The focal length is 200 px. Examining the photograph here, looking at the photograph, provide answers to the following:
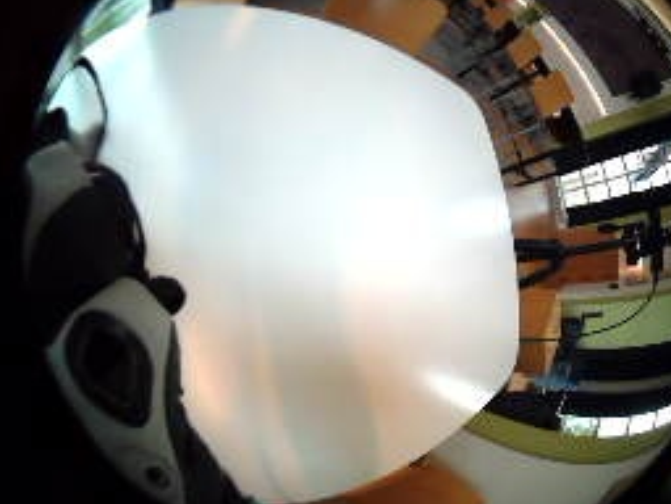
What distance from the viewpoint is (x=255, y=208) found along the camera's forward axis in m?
0.167

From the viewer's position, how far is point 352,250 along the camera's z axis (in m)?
0.198

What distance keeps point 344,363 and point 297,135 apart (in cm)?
23.7

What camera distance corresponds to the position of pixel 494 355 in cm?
28.9

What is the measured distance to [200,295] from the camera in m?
0.146

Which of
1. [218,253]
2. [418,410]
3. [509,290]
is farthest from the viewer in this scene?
[509,290]

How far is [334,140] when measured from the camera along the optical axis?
7.82 inches

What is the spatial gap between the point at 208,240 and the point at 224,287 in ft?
0.132

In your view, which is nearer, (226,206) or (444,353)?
(226,206)

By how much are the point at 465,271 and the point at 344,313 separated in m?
0.208

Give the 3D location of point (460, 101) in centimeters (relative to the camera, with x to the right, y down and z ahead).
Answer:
(26.5, -34.7, 31.4)

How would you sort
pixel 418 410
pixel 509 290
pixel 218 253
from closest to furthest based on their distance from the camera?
pixel 218 253, pixel 418 410, pixel 509 290

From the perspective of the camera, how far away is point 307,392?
171mm

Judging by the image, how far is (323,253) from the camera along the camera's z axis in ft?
0.615

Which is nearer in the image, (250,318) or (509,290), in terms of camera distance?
(250,318)

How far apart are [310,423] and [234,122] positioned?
31.0 centimetres

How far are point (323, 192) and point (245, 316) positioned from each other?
0.133 meters

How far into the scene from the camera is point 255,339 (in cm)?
16.0

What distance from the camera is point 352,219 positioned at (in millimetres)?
201

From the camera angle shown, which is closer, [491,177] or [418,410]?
[418,410]

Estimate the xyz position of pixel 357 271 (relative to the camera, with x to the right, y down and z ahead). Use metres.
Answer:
(0.022, 0.020, 0.199)

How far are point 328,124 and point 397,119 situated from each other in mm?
111

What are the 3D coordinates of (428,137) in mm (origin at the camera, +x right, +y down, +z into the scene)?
(139, -181, 258)
